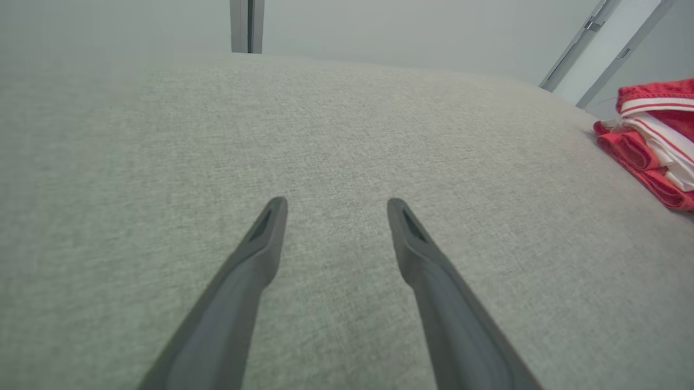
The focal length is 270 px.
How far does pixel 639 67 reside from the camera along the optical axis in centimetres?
80.5

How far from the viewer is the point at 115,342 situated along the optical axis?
0.08m

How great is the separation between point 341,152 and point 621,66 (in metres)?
1.16

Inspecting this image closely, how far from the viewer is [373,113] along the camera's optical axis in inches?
8.74

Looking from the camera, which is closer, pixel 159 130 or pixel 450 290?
pixel 450 290

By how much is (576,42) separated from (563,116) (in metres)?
0.77

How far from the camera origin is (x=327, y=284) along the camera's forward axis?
0.11 metres

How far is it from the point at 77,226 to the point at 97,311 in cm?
3.9

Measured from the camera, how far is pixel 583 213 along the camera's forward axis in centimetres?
20.2

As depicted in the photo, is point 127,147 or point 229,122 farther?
point 229,122

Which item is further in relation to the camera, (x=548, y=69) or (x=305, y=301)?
(x=548, y=69)

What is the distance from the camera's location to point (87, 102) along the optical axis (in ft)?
0.50

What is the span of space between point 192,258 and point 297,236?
4.3 cm

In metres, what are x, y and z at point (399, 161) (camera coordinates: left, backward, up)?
(-0.036, -0.181, 0.018)

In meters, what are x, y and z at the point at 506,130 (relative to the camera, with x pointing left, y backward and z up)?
(-0.162, -0.269, 0.058)

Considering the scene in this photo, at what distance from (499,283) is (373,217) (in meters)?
0.07

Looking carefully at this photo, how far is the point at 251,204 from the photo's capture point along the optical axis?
0.420 feet

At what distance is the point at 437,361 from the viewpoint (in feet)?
0.21

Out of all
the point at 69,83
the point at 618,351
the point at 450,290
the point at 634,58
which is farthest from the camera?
the point at 634,58

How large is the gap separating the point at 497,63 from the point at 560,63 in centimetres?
28.6

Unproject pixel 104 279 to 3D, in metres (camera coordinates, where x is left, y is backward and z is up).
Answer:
(0.085, -0.091, -0.032)

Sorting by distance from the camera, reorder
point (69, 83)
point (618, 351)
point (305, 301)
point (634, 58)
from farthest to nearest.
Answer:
1. point (634, 58)
2. point (69, 83)
3. point (618, 351)
4. point (305, 301)

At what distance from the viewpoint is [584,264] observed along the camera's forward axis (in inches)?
6.41
